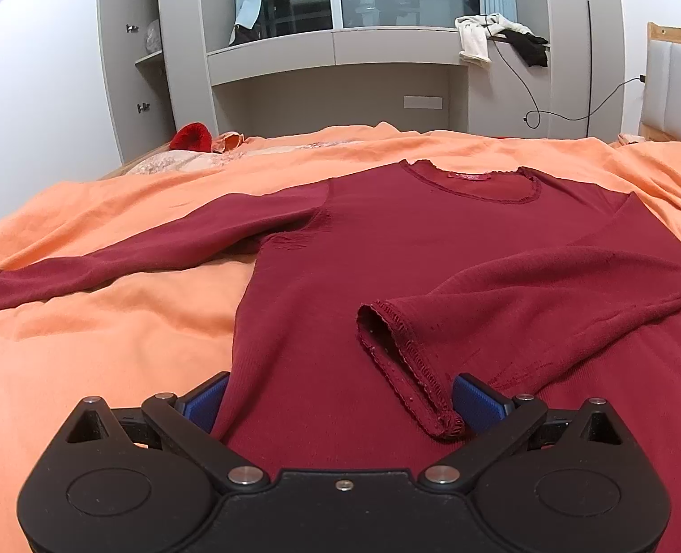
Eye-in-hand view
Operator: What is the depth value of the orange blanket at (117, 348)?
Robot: ~17.1 cm.
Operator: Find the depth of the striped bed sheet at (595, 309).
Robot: Can't see any striped bed sheet.
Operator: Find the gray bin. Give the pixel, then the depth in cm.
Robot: No gray bin in this image.
